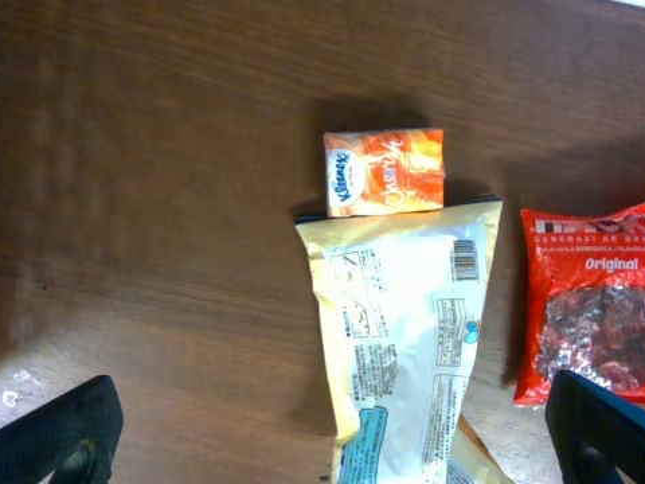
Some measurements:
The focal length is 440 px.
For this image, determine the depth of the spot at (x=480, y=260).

The spot at (x=480, y=260) appears at a camera distance of 0.263 meters.

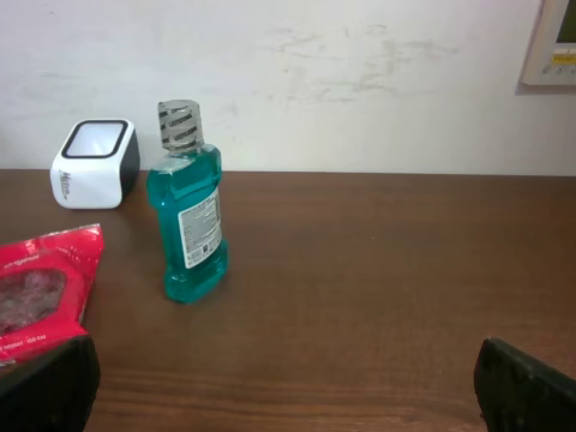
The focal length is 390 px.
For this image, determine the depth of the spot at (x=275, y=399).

The spot at (x=275, y=399) appears at a camera distance of 0.275 meters.

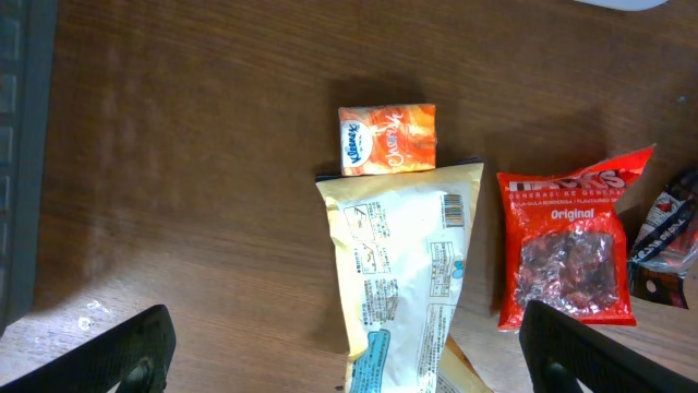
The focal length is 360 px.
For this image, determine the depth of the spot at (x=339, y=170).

The spot at (x=339, y=170) appears at a camera distance of 0.304 meters.

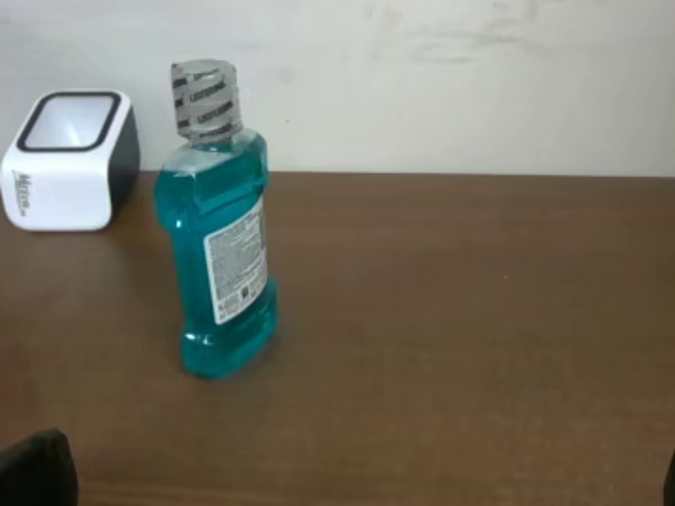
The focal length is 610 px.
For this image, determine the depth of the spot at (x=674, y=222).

The spot at (x=674, y=222) appears at a camera distance of 0.524 meters.

